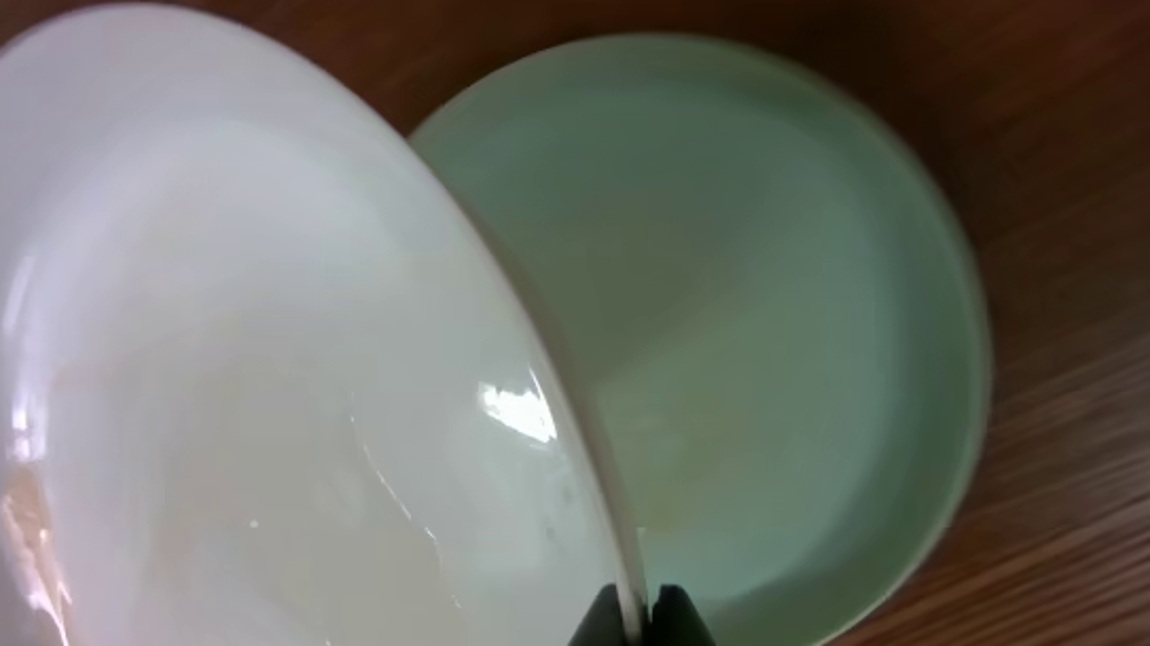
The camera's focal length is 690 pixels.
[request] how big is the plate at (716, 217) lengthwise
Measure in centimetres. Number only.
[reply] 18.1
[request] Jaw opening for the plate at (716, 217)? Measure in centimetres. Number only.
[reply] 11.8
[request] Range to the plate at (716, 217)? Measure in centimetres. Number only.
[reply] 20.3
